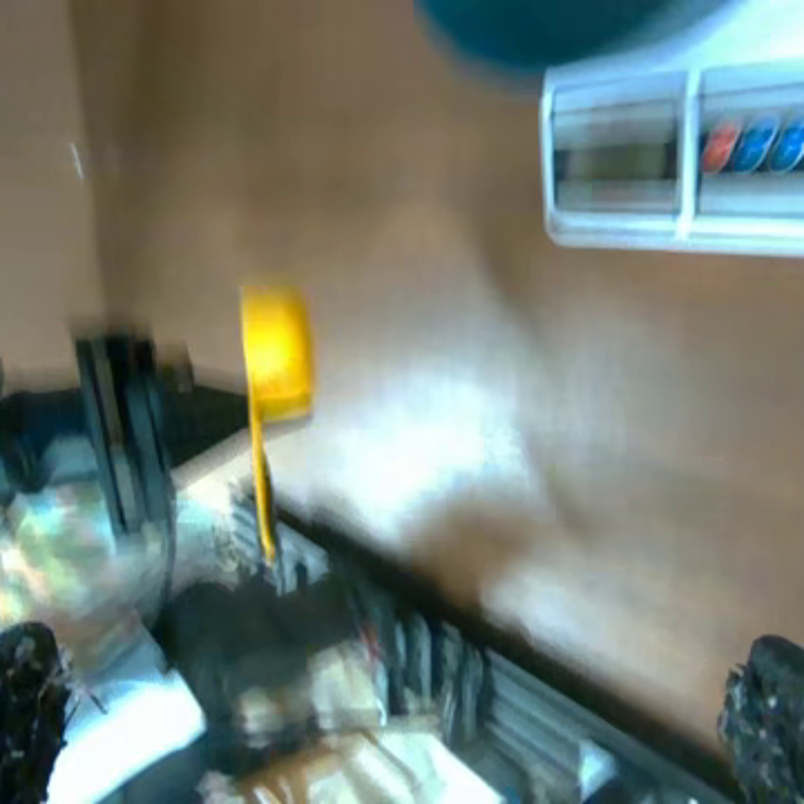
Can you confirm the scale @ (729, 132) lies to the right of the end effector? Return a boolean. true
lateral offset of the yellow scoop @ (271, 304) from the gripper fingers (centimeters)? 6.6 centimeters left
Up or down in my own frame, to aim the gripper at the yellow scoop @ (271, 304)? down
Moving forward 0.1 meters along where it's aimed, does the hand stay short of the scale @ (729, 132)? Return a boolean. true
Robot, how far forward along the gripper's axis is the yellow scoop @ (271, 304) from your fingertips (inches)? 10.2 inches
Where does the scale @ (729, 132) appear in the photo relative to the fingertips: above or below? above
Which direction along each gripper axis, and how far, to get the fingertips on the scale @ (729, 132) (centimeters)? 12.6 centimeters right, 4.9 centimeters up and 23.3 centimeters forward
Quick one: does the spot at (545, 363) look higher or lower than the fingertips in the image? higher
